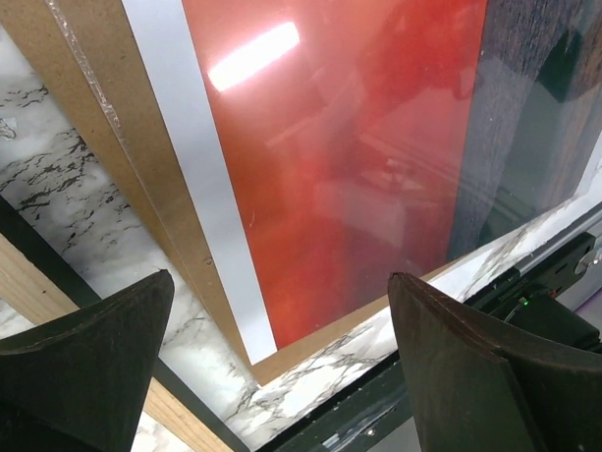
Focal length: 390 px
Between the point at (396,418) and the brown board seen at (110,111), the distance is 38.5 cm.
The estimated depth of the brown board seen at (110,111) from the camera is 12.3 cm.
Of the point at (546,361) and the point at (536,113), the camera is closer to the point at (546,361).
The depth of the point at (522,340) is 8.1 cm.
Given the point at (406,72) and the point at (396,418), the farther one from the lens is the point at (396,418).
